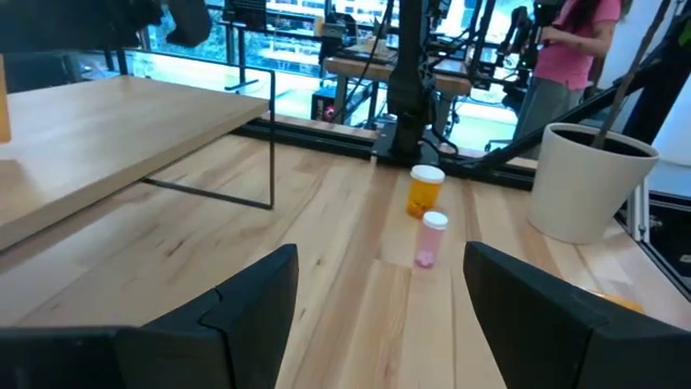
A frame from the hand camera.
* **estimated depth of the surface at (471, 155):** 0.746 metres
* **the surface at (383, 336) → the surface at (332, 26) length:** 3.758 metres
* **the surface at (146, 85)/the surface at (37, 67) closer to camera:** The surface at (146, 85)
